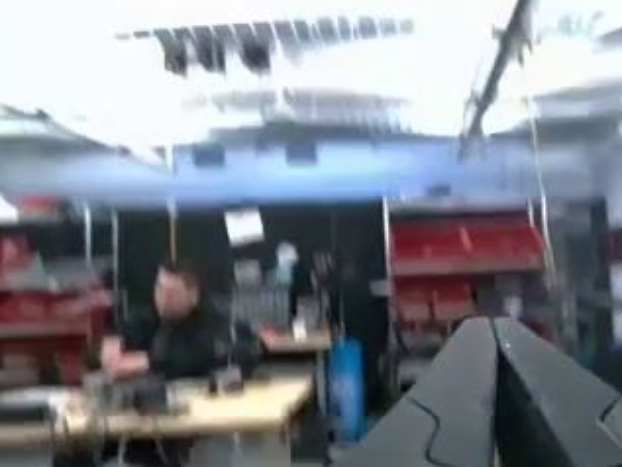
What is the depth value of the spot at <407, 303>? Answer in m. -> 4.898 m.
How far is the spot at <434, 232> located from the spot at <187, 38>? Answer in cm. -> 226.2 cm.
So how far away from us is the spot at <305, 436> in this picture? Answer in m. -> 2.319 m.
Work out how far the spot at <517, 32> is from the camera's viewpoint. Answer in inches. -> 152.6 in.
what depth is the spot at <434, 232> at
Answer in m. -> 4.985 m.
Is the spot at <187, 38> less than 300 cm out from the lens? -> No.
